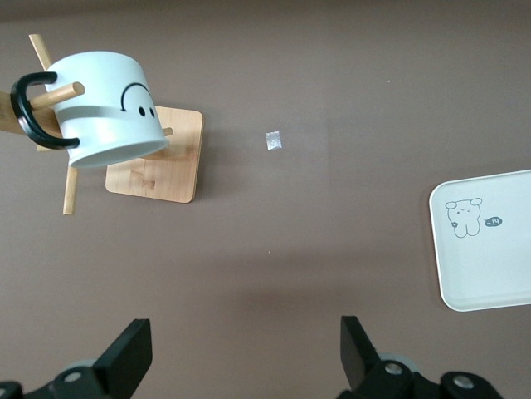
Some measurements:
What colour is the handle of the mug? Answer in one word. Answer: Black
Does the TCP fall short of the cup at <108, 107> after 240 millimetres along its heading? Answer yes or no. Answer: No
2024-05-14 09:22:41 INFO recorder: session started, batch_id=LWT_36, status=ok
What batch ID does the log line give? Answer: The log line gives the batch ID as LWT_36.
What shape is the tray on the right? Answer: The tray looks rectangular with rounded corners.
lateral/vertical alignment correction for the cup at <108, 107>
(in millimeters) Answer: left 131 / up 136
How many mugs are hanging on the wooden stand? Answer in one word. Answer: One
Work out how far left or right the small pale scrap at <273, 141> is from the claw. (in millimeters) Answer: right 19
